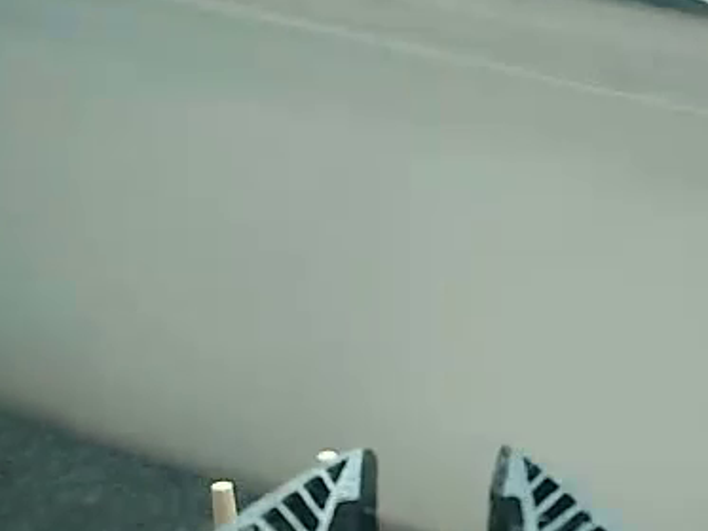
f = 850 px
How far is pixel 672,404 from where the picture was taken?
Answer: 33.7 centimetres.
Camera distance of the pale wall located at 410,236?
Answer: 34.8 centimetres.
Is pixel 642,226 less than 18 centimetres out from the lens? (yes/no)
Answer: No.
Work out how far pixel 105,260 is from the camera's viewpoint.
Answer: 41.8 centimetres.
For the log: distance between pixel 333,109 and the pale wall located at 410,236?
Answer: 5.9 centimetres.
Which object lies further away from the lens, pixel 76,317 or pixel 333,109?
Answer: Pixel 76,317.
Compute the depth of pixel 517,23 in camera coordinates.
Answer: 26.9 centimetres.
